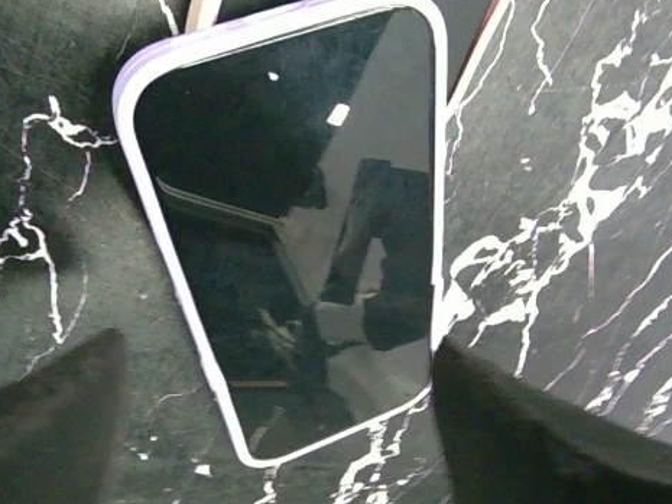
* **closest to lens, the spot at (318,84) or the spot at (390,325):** the spot at (318,84)
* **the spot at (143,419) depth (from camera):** 0.20 m
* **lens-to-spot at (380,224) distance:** 0.17 m
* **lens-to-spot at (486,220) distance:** 0.22 m
